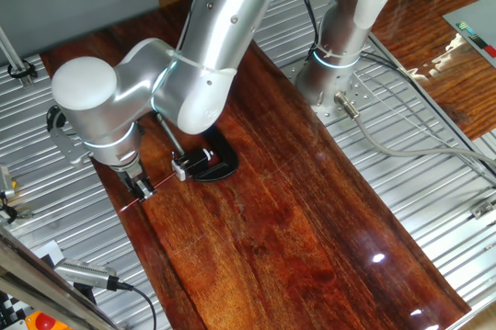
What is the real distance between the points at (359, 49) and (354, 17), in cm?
12.6
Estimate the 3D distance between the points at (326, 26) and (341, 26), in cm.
4.7
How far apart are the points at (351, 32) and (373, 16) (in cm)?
5.6
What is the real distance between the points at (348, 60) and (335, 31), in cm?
9.7
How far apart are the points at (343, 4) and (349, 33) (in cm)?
7.9
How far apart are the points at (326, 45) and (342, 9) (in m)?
0.112
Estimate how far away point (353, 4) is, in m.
0.898
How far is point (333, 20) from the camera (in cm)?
97.8
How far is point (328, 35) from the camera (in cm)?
101.0
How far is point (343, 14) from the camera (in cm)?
94.4
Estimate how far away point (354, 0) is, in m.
0.889
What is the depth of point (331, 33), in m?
1.001
